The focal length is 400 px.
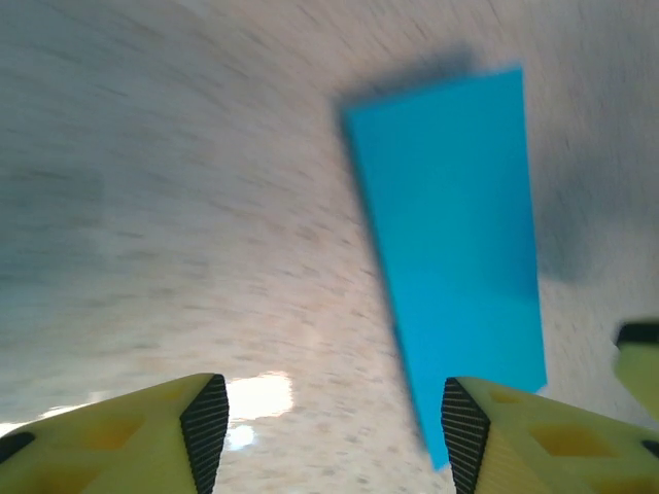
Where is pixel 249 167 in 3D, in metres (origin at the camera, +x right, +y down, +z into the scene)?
(-0.029, -0.029, 0.146)

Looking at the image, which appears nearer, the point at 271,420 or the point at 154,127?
the point at 154,127

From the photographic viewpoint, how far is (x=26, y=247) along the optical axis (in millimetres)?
111

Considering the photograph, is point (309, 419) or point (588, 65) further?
point (588, 65)

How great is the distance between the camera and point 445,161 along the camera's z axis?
19.1cm

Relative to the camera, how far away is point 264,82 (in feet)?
0.478

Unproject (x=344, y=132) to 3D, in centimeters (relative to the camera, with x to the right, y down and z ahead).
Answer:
(0.6, -4.8, 16.8)

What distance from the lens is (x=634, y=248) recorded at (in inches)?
14.35

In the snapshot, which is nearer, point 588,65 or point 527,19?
point 527,19

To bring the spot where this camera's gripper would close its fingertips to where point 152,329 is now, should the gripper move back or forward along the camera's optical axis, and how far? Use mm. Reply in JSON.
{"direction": "forward", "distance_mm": 40}

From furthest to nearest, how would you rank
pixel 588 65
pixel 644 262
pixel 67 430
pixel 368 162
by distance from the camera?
pixel 644 262 → pixel 588 65 → pixel 368 162 → pixel 67 430

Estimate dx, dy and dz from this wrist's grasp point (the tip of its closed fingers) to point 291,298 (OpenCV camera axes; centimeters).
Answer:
(-1.6, -1.3, 6.9)

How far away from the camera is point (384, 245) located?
181 mm

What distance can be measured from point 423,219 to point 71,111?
0.143 meters

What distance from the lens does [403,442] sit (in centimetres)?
21.0

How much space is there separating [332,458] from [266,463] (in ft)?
0.114

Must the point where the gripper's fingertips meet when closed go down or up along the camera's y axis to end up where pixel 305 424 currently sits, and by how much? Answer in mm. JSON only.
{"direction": "down", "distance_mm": 43}

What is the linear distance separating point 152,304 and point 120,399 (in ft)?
0.198

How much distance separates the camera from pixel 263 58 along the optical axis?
0.144 metres

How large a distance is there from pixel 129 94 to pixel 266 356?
0.341 feet

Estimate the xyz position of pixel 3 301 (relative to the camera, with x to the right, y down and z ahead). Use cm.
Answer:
(-9.0, 1.5, 11.0)

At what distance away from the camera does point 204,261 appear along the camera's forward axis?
0.460 ft

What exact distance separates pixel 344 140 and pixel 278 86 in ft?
0.115

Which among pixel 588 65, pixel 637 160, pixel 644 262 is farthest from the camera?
pixel 644 262

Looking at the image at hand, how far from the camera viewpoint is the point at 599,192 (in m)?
0.311

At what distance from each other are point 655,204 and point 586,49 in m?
0.198

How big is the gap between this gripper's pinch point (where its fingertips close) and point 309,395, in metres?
0.085
